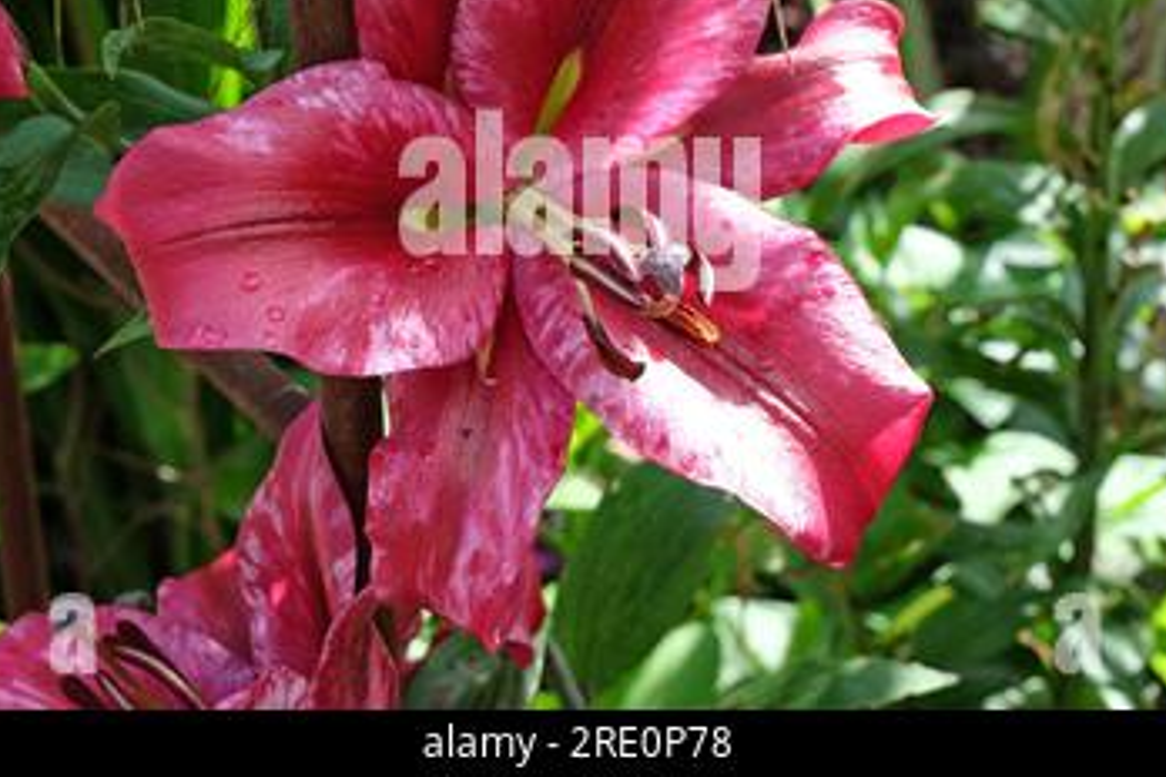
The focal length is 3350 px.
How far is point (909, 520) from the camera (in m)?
1.224
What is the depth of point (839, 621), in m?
1.224
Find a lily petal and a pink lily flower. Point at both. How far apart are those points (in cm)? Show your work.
Lily petal: pixel (755, 383), depth ≈ 72.1 cm
Pink lily flower: pixel (551, 323), depth ≈ 72.2 cm
Offset in the image plane ≈ 4.6 cm
Depth offset = 72.2 - 72.1 = 0.1 cm
Total distance = √(offset in the image plane² + depth offset²) = √(4.6² + 0.1²) = 4.6 cm
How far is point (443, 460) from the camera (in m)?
0.704
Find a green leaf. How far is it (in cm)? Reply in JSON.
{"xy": [842, 684], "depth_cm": 102.7}
